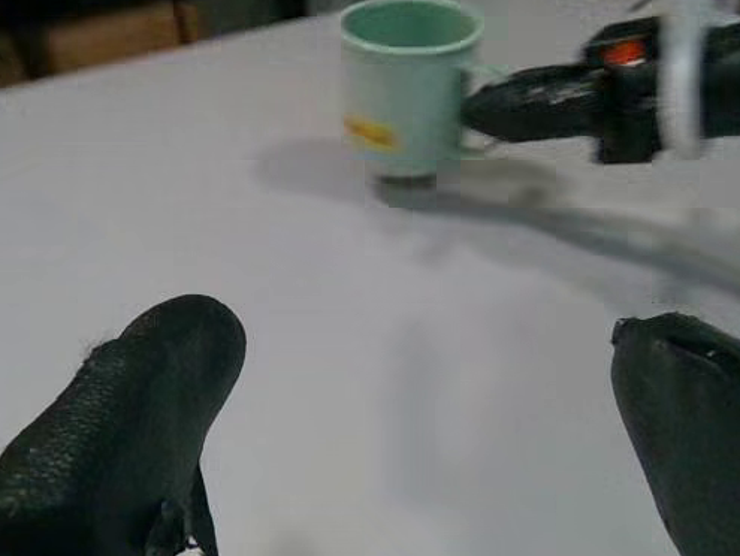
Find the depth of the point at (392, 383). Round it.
Around 26 cm.

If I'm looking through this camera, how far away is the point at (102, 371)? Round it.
Around 7 cm.

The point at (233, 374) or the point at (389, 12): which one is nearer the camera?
The point at (233, 374).

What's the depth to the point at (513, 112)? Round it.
Around 29 cm.

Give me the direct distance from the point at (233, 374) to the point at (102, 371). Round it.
Around 3 cm.

